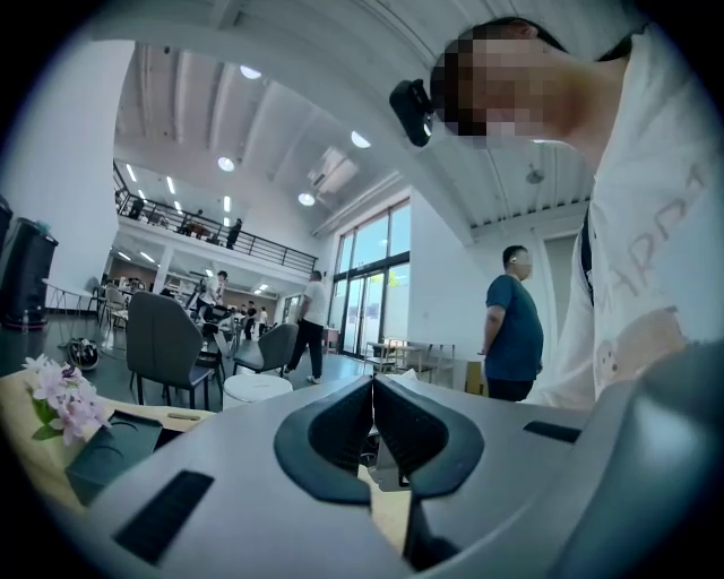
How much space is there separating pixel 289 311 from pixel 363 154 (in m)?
5.19

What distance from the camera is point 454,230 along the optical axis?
242.2cm

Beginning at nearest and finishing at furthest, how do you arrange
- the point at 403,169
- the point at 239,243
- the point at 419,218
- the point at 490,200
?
the point at 403,169 < the point at 490,200 < the point at 419,218 < the point at 239,243

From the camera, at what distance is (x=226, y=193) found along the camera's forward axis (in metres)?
4.38

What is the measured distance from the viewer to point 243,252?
14.663 ft

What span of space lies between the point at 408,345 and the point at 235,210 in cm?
719.0

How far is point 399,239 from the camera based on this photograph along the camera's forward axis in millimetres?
4375

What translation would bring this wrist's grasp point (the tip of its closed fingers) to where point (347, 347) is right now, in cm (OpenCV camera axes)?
(-54.1, 165.4, 480.9)

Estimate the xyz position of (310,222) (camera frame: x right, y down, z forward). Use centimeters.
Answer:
(-211.0, -262.2, 609.8)

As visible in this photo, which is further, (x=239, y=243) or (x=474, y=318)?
(x=239, y=243)

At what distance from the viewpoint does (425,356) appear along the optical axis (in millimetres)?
2727

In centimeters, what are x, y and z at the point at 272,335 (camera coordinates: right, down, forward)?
(-75.8, 36.3, 125.8)

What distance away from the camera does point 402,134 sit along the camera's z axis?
133.4cm

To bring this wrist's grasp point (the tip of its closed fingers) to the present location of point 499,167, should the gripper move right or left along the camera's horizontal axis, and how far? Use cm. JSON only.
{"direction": "right", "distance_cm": 158.3}

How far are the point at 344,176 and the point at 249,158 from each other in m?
3.07

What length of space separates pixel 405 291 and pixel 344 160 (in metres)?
3.78

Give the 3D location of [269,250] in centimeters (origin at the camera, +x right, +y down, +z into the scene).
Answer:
(-313.6, -131.5, 507.8)

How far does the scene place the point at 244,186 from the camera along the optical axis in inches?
180.63

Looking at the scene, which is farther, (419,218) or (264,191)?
(264,191)

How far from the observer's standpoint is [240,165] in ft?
13.34

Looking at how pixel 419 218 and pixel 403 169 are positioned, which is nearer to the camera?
pixel 403 169

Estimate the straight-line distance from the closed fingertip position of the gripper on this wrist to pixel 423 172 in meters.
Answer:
2.00

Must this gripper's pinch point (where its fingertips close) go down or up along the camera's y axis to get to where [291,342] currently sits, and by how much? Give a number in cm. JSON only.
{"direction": "down", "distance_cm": 41.6}

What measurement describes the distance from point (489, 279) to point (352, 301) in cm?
366.6

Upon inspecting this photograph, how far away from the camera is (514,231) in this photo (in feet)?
7.34

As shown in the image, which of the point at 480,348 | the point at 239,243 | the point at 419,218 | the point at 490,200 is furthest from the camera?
the point at 239,243

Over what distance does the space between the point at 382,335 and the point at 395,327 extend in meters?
0.41
